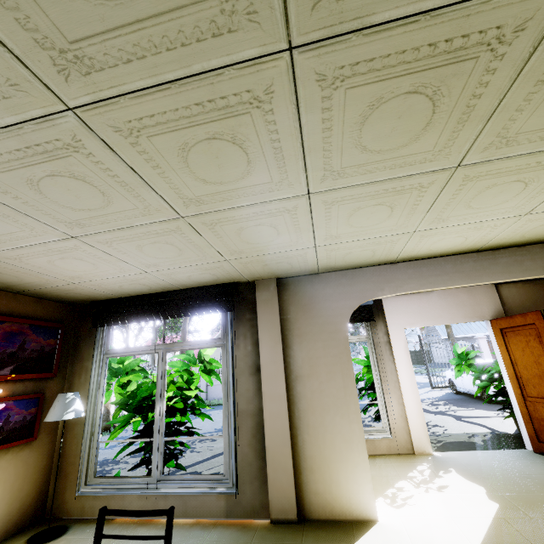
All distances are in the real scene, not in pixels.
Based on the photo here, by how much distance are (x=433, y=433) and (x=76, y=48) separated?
9.20 m

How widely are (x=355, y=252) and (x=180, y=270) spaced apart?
209 cm

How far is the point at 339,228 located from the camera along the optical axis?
255 cm

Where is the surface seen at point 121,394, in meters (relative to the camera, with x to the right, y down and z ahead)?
(-2.60, 2.11, 4.68)

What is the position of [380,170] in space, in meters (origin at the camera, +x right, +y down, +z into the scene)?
(0.72, -0.67, 1.80)

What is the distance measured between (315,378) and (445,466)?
269 centimetres

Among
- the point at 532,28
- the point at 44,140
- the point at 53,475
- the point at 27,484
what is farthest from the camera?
the point at 53,475

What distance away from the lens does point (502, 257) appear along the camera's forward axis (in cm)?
339

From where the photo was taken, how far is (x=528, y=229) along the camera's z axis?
9.67 ft

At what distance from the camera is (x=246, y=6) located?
924mm

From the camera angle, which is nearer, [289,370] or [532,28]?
[532,28]

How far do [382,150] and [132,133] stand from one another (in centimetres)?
139

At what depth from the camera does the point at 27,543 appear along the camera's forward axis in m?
2.98

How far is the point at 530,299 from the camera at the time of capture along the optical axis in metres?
5.02

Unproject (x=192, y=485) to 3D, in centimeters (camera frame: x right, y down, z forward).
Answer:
(-96, 258, 329)

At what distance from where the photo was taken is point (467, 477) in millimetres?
3678

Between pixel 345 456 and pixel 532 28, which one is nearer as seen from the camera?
pixel 532 28

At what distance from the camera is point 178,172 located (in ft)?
5.45

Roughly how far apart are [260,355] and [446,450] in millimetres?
3918

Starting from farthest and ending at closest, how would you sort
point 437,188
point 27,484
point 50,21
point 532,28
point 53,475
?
point 53,475 > point 27,484 > point 437,188 > point 532,28 > point 50,21

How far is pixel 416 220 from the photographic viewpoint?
99.5 inches

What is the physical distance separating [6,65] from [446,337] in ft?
121

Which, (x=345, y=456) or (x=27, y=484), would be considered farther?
(x=27, y=484)
